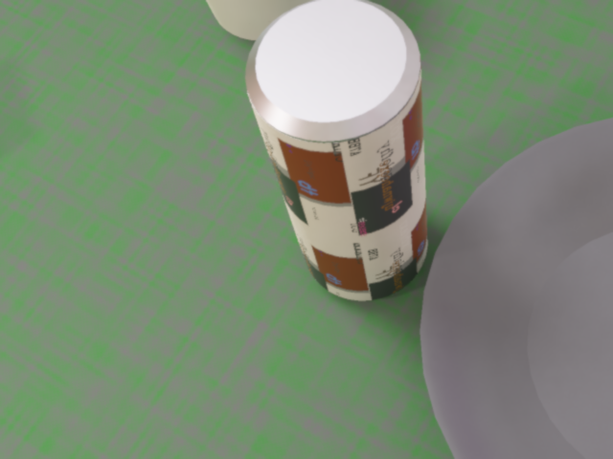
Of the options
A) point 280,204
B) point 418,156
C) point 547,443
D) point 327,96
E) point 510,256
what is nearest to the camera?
point 327,96

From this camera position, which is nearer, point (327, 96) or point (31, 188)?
point (327, 96)

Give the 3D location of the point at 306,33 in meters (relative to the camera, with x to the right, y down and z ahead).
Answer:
(0.000, -0.059, 0.267)

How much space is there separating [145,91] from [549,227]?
0.671ft

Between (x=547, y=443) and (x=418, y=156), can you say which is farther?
(x=547, y=443)

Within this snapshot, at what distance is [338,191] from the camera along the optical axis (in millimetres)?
281

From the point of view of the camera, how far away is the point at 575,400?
1.104 feet

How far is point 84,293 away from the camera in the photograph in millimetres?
390

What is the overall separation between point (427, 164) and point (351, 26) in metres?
0.139

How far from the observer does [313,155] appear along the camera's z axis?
263 millimetres

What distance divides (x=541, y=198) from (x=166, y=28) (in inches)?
8.27

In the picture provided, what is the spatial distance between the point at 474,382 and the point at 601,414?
49 mm

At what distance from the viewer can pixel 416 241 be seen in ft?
1.117

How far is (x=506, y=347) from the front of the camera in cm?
34.6

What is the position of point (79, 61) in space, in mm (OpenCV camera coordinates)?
(-116, -85, 449)

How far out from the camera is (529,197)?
362 millimetres

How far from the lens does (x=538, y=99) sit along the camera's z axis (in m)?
0.402

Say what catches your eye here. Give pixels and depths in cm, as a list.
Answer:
- can (346, 141): 25.5 cm
